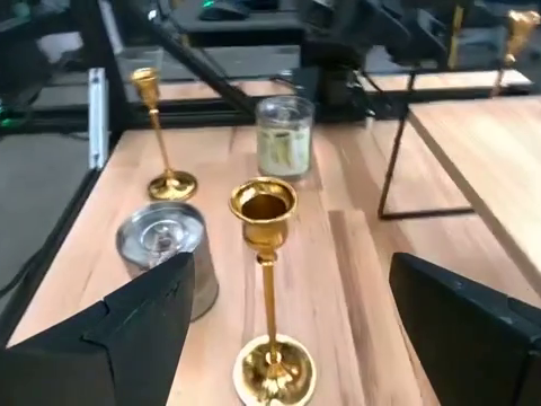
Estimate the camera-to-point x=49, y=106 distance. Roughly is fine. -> 66cm
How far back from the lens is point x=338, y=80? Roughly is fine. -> 58cm
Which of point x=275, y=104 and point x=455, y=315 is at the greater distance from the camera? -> point x=275, y=104
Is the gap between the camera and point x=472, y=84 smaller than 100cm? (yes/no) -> yes
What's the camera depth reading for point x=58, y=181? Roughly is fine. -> 52cm
